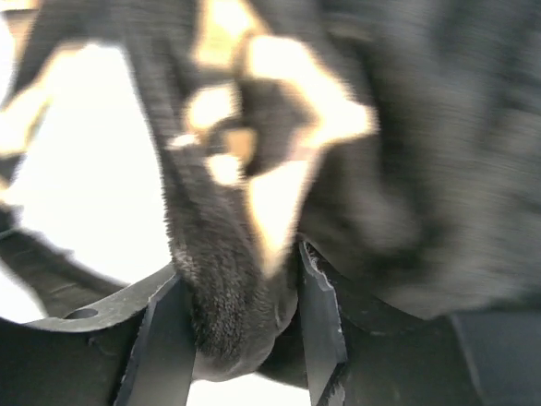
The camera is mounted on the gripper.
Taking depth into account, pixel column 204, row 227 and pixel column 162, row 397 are 0.050 meters apart.
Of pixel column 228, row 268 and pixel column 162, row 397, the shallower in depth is pixel column 162, row 397.
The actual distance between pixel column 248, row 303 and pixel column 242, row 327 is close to 0.009 meters.
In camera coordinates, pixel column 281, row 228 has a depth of 0.123 meters.
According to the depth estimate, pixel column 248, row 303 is 0.122 meters from the camera.
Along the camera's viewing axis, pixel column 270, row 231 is 0.122 meters out.
